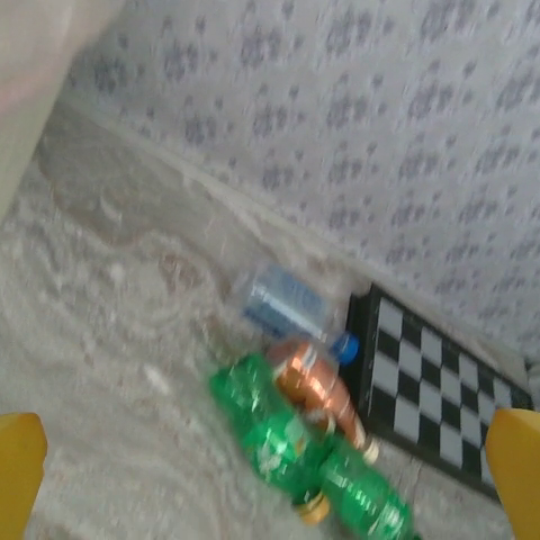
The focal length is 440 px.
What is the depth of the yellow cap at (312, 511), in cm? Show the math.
True span ≈ 3.0 cm
Edges: (300, 518), (329, 502)
Span in pixels = sqrt((329 - 300)^2 + (518 - 502)^2) = 33 px
Depth = focal length * true span / span in pixels = 440 * 3.0 / 33 = 40.0 cm
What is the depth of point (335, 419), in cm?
45.0
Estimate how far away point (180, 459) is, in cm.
39.2
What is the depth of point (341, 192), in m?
0.585
